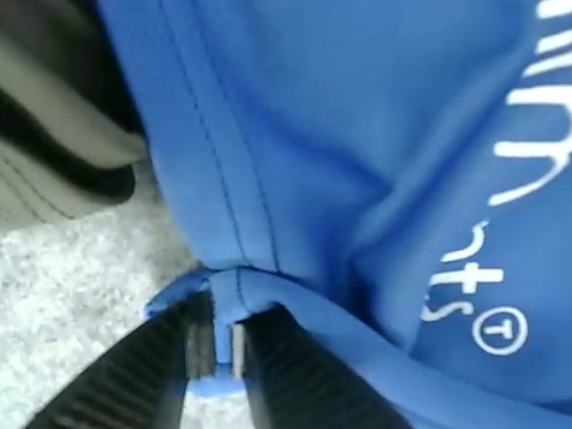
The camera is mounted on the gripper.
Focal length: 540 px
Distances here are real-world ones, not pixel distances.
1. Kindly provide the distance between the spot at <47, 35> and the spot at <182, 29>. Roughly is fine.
2 cm
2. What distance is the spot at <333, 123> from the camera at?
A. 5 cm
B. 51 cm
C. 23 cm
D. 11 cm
D
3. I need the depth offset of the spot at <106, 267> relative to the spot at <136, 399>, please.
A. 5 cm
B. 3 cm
B
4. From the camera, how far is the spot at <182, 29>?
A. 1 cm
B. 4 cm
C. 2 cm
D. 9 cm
D
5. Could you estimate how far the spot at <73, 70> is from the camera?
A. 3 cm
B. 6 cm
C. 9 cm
C
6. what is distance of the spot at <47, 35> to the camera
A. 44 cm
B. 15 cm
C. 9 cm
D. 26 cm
C
